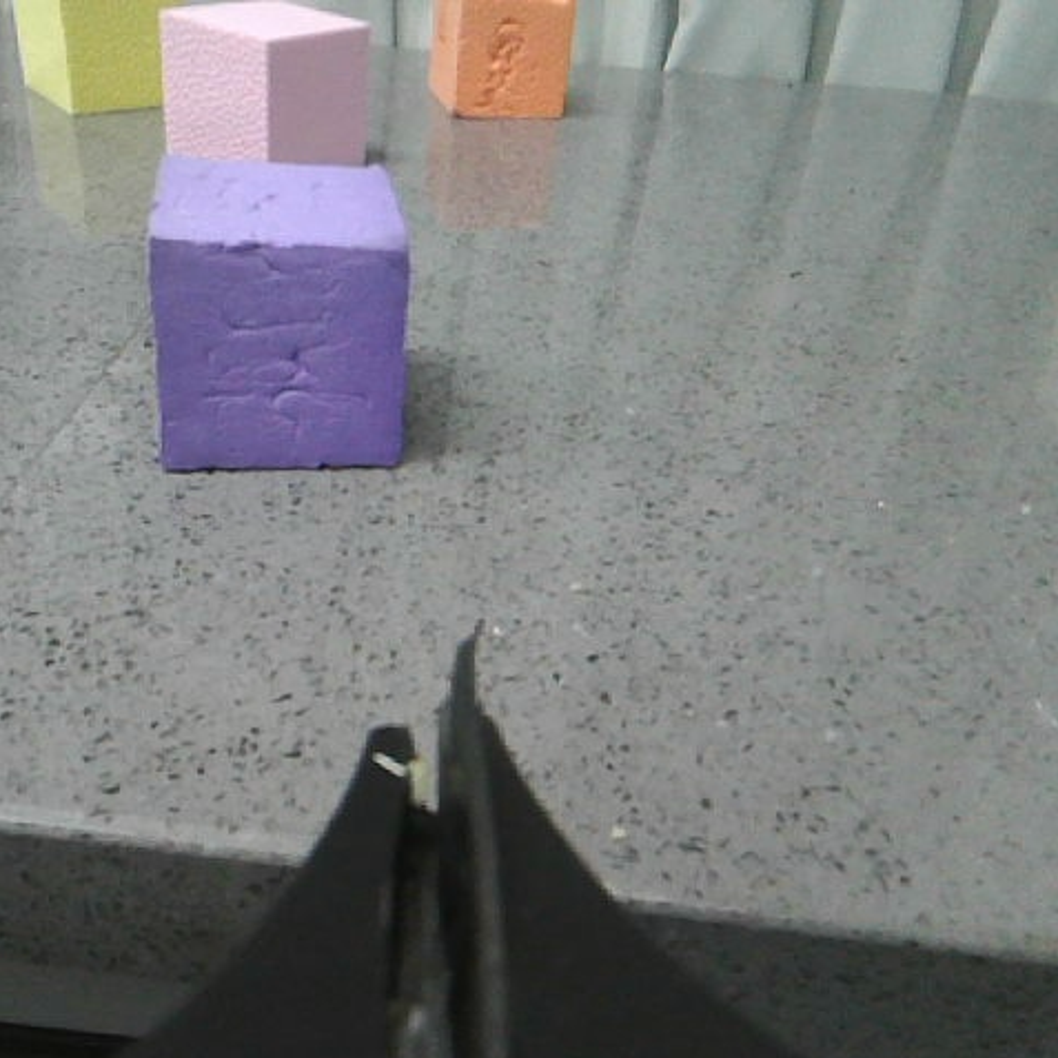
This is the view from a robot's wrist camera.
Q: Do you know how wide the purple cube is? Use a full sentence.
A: Width-wise, the purple cube comes in at 5.7 cm.
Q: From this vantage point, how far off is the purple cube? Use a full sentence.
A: The purple cube lies at roughly 24.4 cm from the camera.
